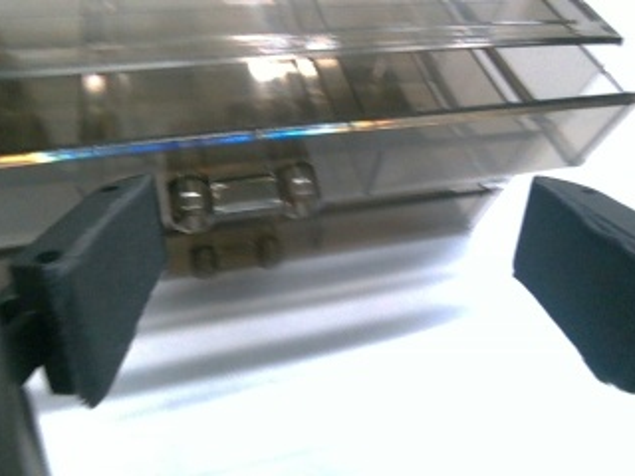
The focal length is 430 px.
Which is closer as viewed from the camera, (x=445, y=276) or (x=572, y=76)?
(x=572, y=76)

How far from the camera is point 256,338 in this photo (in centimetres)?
17.1

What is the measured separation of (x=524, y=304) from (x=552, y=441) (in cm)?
5.7

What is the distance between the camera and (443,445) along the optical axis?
16.0cm

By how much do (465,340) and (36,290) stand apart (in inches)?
6.38

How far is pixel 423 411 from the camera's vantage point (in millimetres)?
165

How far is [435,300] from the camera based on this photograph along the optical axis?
0.191 m

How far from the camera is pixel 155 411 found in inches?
6.01

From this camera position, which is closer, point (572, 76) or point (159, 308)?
point (572, 76)

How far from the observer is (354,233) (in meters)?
0.187

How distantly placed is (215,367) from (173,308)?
3.0 centimetres

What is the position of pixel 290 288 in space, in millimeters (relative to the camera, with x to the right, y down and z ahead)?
(-12, 22, 185)

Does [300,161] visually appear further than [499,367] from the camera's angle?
No

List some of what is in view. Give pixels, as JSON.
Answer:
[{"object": "small metal latch", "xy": [241, 199]}, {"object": "lid", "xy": [270, 60]}]

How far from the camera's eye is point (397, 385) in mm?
169

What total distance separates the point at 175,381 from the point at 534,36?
0.163m

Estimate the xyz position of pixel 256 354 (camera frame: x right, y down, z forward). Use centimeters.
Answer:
(-2.4, 4.5, 16.8)

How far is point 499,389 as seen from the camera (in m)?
0.173
